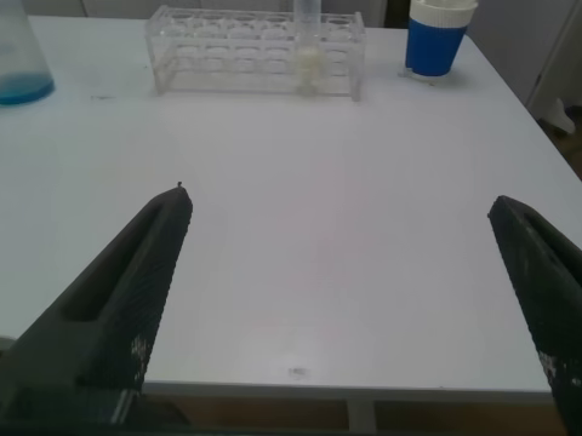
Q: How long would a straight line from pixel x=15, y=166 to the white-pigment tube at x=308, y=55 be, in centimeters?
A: roughly 31.1 centimeters
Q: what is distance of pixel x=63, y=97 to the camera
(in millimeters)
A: roughly 462 millimeters
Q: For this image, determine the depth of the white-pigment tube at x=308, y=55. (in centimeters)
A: roughly 43.7 centimeters
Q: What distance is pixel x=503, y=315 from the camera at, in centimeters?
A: roughly 25.4 centimeters
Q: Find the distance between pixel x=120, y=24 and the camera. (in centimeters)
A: roughly 62.0 centimeters
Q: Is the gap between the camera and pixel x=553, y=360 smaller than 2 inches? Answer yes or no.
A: no
